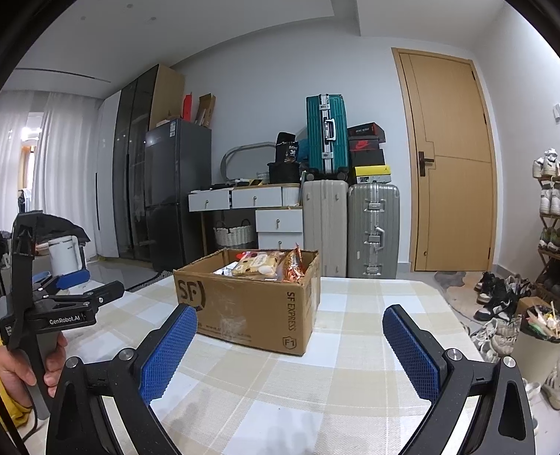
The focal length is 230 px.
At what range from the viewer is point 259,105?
224.2 cm

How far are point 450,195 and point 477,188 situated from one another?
37.3 centimetres

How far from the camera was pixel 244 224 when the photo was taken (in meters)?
2.051

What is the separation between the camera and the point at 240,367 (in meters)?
0.254

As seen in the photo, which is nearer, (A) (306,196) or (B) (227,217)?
(A) (306,196)

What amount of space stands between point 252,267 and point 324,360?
0.172 metres

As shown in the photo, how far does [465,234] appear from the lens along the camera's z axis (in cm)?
173.7

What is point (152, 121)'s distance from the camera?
7.130ft

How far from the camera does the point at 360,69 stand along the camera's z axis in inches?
73.35

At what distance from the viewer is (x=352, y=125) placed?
6.478 ft

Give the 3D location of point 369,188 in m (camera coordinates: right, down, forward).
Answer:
(0.627, -0.280, 1.495)

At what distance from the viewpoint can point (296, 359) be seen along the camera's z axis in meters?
0.272

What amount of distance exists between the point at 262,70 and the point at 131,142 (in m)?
1.840

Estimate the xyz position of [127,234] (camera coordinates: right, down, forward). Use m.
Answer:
(-2.052, 0.062, 2.550)

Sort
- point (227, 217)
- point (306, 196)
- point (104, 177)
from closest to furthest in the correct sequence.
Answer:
point (306, 196), point (227, 217), point (104, 177)

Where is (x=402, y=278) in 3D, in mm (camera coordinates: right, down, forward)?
(1100, 450, 1794)

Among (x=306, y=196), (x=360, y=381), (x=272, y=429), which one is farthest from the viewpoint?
(x=306, y=196)

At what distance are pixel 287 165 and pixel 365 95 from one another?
117.6 centimetres

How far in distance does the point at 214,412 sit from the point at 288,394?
0.285ft

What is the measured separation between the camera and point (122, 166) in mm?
2422

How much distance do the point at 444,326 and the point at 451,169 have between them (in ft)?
6.994

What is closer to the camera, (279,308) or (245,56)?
(279,308)

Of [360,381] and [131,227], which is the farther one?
[131,227]
